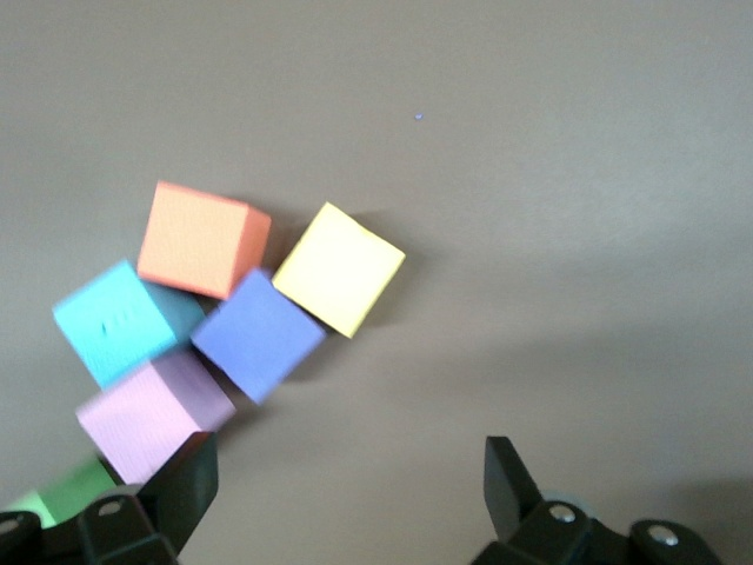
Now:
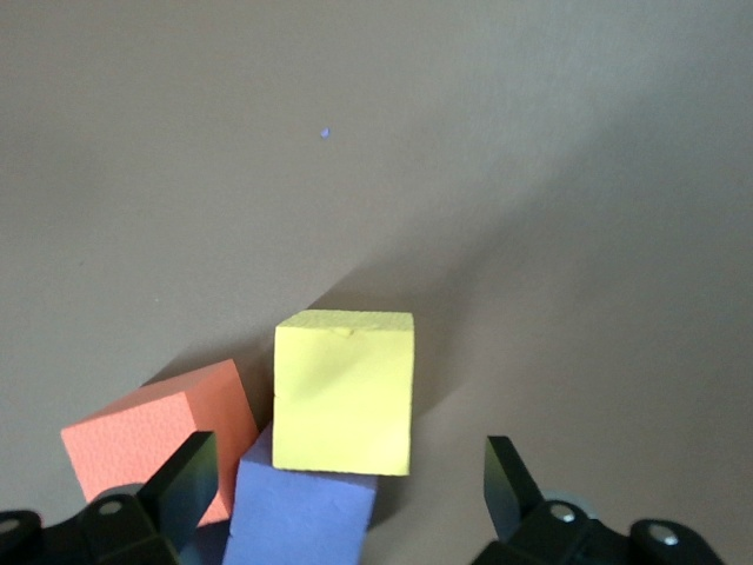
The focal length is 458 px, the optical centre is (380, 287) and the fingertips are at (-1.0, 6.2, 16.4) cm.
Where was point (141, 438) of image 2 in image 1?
[204, 219]
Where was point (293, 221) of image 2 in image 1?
[365, 157]
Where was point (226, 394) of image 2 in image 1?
[257, 234]
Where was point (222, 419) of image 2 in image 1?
[251, 244]
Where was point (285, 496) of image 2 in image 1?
[267, 305]
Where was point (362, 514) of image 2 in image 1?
[306, 344]
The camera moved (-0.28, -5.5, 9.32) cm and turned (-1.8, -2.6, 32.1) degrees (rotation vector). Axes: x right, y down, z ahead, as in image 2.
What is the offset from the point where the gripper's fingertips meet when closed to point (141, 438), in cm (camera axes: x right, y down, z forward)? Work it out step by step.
Same point in image 1: (204, 219)
Lens distortion: small
Without the rotation = (204, 219) rotated by (1.8, 2.6, -32.1) degrees = (213, 303)
Disparity in y = 303 - 438 = -135 px
Pixels from centre = 303 - 287 = 16 px
Depth = (focal length · move down - pixels from centre · move ahead) / disparity = (458 · (-5.5) - 16 · 9.32) / (-135) = (-2519 - 149.12) / (-135) = -2668.12 / (-135) = 19.8 cm
Right of the camera = (x - centre x) · depth / focal length = (141 - 380) · 19.8 / 458 = -10.3 cm
Down from the camera = (y - centre y) · depth / focal length = (438 - 287) · 19.8 / 458 = 6.5 cm
From the fingertips = (right, down, depth) - fingertips = (-10.3, 6.5, 19.8) - (-1.0, 6.2, 16.4) = (-9.3, 0.3, 3.4) cm
If I closed now, would that point be between the fingertips? no
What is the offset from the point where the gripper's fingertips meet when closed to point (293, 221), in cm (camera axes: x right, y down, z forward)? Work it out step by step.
Same point in image 1: (365, 157)
Lens distortion: small
Without the rotation = (365, 157) rotated by (1.8, 2.6, -32.1) degrees = (314, 165)
Disparity in y = 165 - 221 = -56 px
Pixels from centre = 165 - 287 = -122 px
Depth = (focal length · move down - pixels from centre · move ahead) / disparity = (458 · (-5.5) - (-122) · 9.32) / (-56) = (-2519 - (-1137.04)) / (-56) = -1381.96 / (-56) = 24.7 cm
Right of the camera = (x - centre x) · depth / focal length = (293 - 380) · 24.7 / 458 = -4.7 cm
Down from the camera = (y - centre y) · depth / focal length = (221 - 287) · 24.7 / 458 = -3.6 cm
From the fingertips = (right, down, depth) - fingertips = (-4.7, -3.6, 24.7) - (-1.0, 6.2, 16.4) = (-3.7, -9.8, 8.3) cm
If I closed now, would that point be between the fingertips? no
